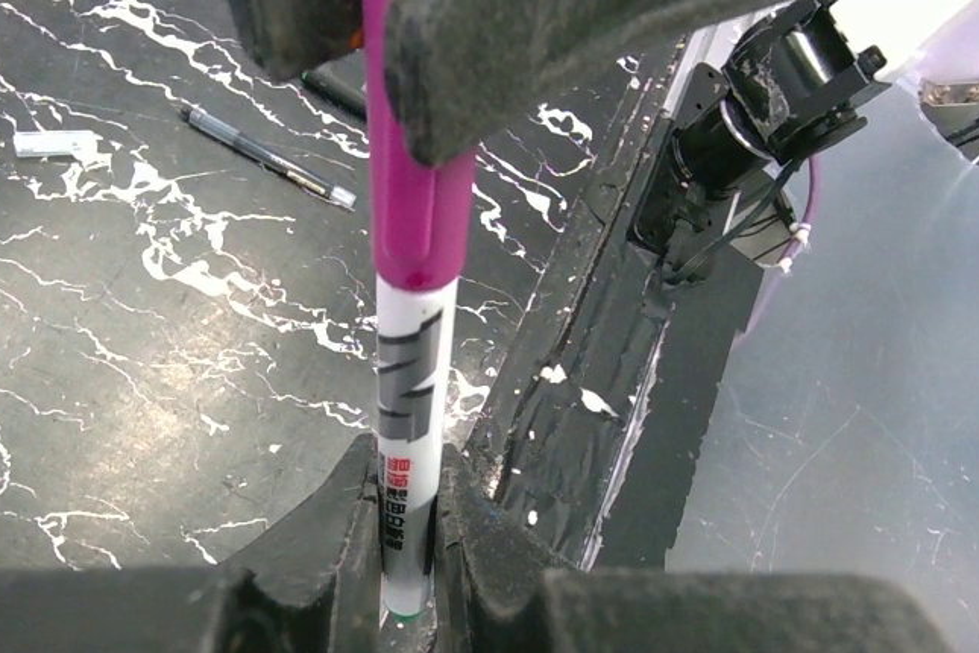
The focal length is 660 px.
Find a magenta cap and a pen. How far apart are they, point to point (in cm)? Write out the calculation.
Magenta cap: at (422, 198), depth ≈ 6.3 cm
Pen: at (204, 122), depth ≈ 39.9 cm
Gap across the image ≈ 18.8 cm
Depth gap = 39.9 - 6.3 = 33.6 cm
Distance = √(gap across the image² + depth gap²) = √(18.8² + 33.6²) = 38.5 cm
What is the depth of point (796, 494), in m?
0.463
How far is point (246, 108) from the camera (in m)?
0.413
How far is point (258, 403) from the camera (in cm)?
36.4
